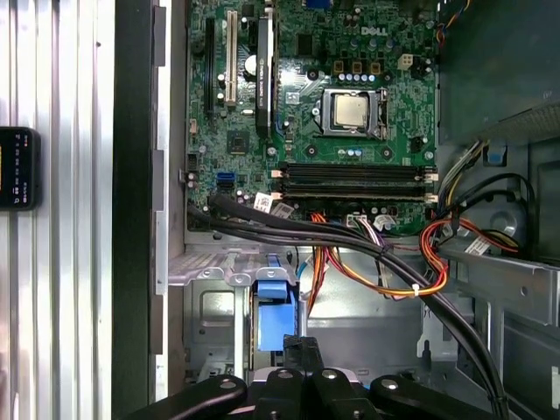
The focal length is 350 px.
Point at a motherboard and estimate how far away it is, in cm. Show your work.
Location: (311, 92)
Edge pixels: (187, 113), (435, 117)
Size in the image = sqrt((435 - 187)^2 + (117 - 113)^2) = 248 px
Physical size: about 24.6 cm
Depth = focal length * physical size / size in the image = 350 * 24.6 / 248 = 34.7 cm
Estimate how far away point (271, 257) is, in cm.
31.0
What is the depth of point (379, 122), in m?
0.339
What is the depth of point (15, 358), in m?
0.339
